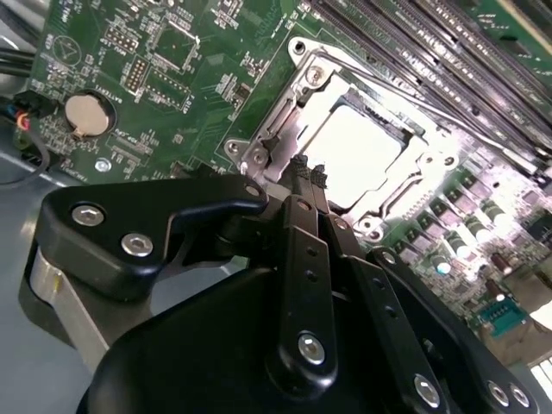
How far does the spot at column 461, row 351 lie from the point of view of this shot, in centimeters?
Close to 8.5 centimeters.

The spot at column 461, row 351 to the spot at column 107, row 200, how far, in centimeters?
It comes to 9.4 centimeters.

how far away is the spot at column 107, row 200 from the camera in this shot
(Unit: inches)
It's 3.1 inches away.

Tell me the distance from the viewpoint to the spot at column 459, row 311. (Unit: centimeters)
Estimated at 22.8 centimeters.

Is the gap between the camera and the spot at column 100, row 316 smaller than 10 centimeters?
yes

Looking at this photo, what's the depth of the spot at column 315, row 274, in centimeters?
Roughly 8.4 centimeters from the viewpoint.

